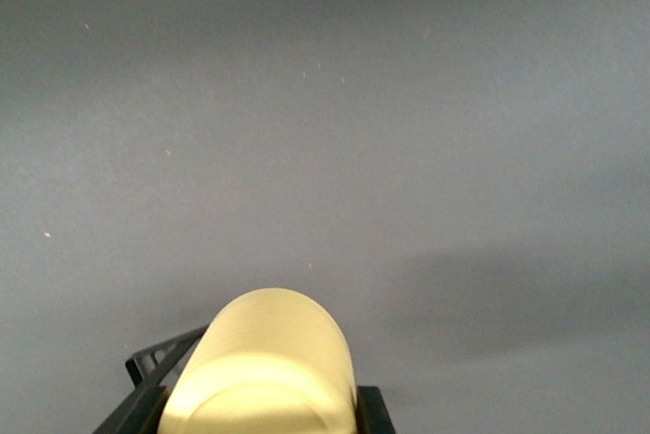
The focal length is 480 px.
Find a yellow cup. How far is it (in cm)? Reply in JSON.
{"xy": [258, 433], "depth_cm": 13.1}
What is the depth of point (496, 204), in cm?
33.1
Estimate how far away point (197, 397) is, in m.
0.13
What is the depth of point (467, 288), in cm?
34.6
